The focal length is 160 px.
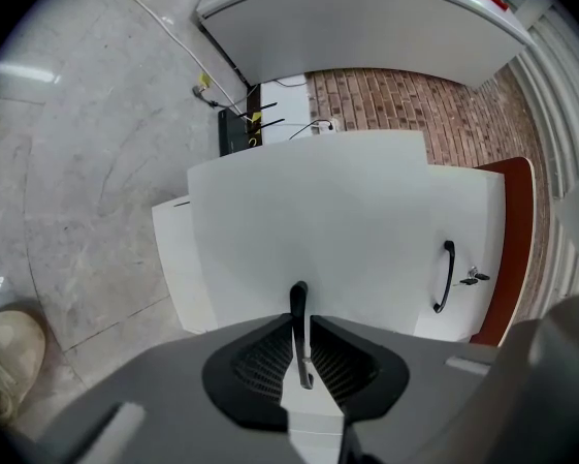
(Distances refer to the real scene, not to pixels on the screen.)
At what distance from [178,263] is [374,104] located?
3.578 ft

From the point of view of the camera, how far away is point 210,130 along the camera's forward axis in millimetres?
503

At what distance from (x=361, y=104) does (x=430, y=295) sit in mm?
951

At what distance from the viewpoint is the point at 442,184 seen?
6.03 inches

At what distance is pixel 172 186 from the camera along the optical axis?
376 millimetres

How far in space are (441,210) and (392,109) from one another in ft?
2.856

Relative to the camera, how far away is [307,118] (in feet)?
2.417

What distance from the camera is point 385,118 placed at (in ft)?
2.112

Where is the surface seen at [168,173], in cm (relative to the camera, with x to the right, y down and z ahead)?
(-33.1, -16.3, 36.0)

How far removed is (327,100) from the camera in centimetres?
71.2

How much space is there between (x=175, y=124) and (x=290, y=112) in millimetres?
606

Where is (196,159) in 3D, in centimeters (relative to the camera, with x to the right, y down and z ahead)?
(-30.7, -24.0, 45.6)

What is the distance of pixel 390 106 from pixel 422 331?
1022mm

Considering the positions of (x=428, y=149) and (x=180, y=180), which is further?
(x=428, y=149)

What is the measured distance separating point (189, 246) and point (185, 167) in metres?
0.283

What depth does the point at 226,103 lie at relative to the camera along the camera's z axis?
581 millimetres

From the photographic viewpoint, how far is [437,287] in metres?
0.166

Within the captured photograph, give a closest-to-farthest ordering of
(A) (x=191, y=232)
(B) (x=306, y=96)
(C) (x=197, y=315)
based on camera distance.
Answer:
(A) (x=191, y=232) < (C) (x=197, y=315) < (B) (x=306, y=96)

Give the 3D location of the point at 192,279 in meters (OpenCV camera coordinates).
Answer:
(-0.208, 0.098, 0.297)

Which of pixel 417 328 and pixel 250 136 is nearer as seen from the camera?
pixel 417 328

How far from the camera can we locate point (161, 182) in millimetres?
341

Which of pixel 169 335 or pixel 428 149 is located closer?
pixel 169 335

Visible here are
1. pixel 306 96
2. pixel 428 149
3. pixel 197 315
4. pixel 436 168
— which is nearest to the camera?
pixel 436 168
